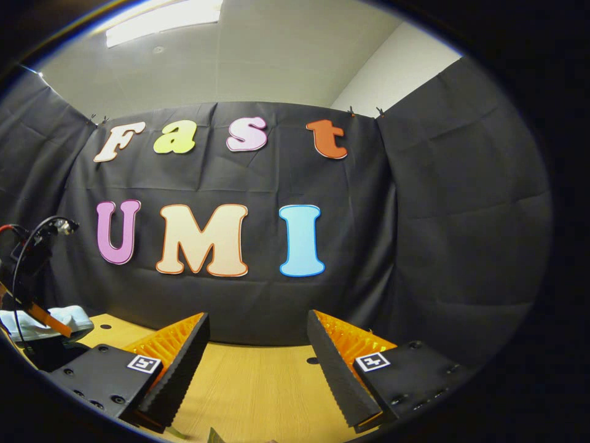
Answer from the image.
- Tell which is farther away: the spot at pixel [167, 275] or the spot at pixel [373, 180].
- the spot at pixel [373, 180]
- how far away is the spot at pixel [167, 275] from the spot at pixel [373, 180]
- 103.2 cm
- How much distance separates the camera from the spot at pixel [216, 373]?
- 40.5 cm
